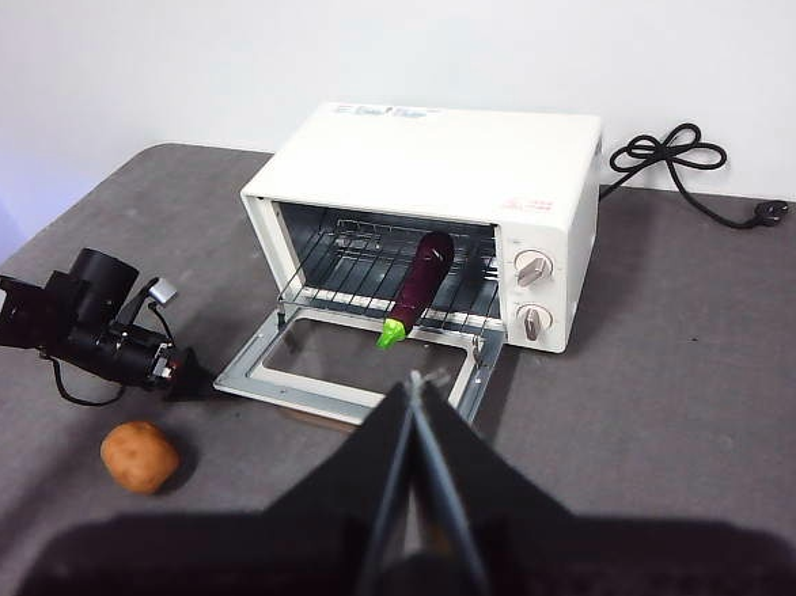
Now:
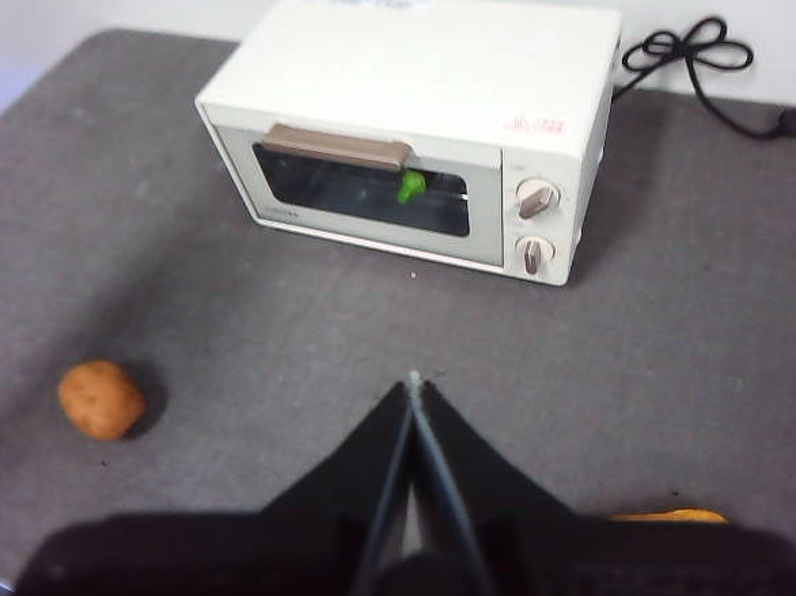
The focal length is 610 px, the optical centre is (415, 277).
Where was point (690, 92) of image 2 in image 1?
[674, 189]
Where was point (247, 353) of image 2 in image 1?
[273, 417]
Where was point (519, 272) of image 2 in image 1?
[521, 340]
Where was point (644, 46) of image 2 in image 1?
[628, 150]
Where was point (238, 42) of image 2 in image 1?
[274, 153]
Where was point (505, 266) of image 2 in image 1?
[509, 335]
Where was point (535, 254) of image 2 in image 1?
[534, 321]
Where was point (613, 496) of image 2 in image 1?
hidden
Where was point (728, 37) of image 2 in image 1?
[702, 141]
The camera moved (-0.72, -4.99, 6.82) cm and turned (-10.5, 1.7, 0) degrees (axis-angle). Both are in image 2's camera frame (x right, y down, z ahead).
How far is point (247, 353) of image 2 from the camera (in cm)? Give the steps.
In image 1: (273, 417)
Lens distortion: small
Without the rotation = (273, 417) rotated by (10.5, -1.7, 0) degrees = (257, 303)
Disparity in y = 303 - 353 = -50 px
Pixels from centre = 303 - 277 = 26 px
Depth = (focal length * move down - pixels from centre * move ahead) / disparity = (610 * (-4.99) - 26 * 6.82) / (-50) = (-3043.9 - 177.32) / (-50) = -3221.22 / (-50) = 64.4 cm
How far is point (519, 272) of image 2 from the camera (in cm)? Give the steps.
In image 1: (521, 340)
Lens distortion: small
Without the rotation = (521, 340) rotated by (10.5, -1.7, 0) degrees = (502, 228)
Disparity in y = 228 - 272 = -44 px
Pixels from centre = 228 - 277 = -49 px
Depth = (focal length * move down - pixels from centre * move ahead) / disparity = (610 * (-4.99) - (-49) * 6.82) / (-44) = (-3043.9 - (-334.18)) / (-44) = -2709.72 / (-44) = 61.6 cm
